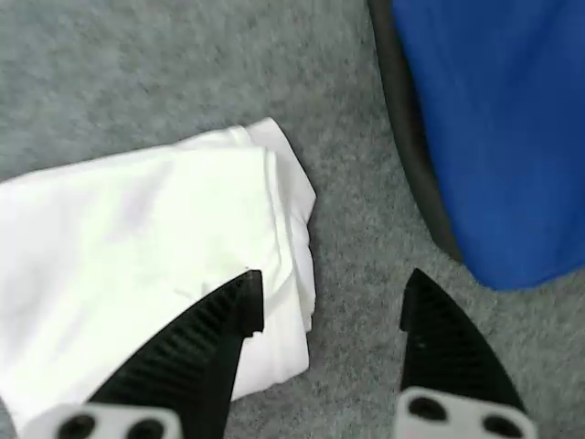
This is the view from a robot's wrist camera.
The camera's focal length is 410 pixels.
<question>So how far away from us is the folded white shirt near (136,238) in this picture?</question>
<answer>about 22.6 cm</answer>
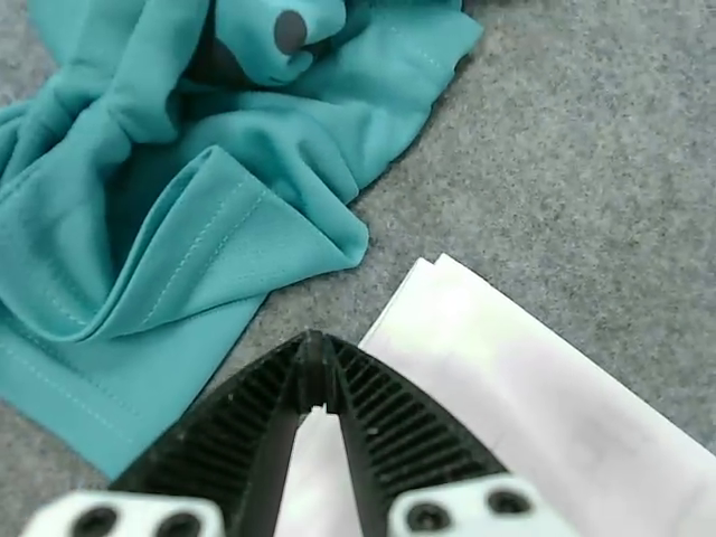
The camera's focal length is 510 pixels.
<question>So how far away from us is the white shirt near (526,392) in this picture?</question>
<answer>about 16.0 cm</answer>
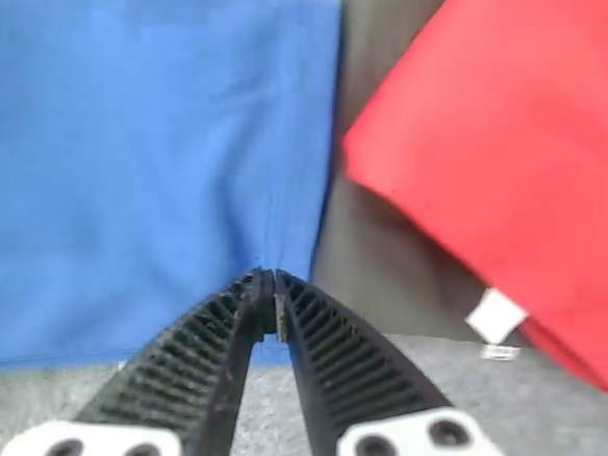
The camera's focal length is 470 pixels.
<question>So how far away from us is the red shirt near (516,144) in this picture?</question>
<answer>about 15.8 cm</answer>
